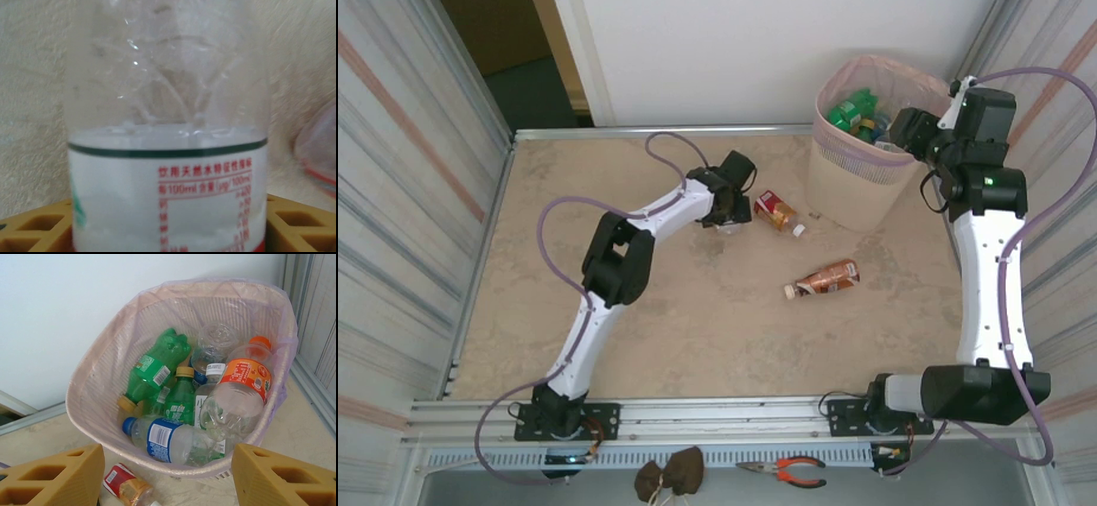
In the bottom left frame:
The fingertips would draw even with the orange-labelled bottle located at (x=245, y=385) after a forward move of 126 mm.
The lateral offset of the blue-capped bottle located at (x=162, y=437) from the gripper fingertips is 7 mm to the left.
In the photo, the orange-labelled bottle located at (x=245, y=385) is found to the right of the gripper.
